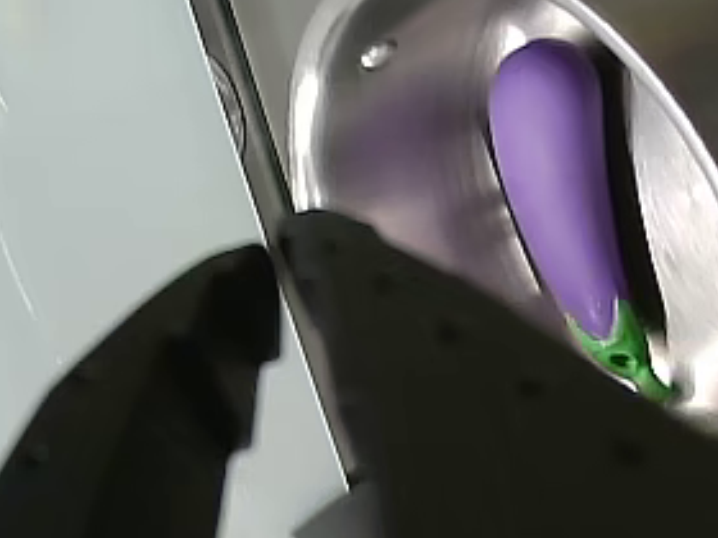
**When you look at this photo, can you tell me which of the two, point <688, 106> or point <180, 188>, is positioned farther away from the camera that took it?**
Point <180, 188>

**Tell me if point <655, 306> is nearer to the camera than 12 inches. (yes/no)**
No

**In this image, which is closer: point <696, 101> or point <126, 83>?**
Point <696, 101>

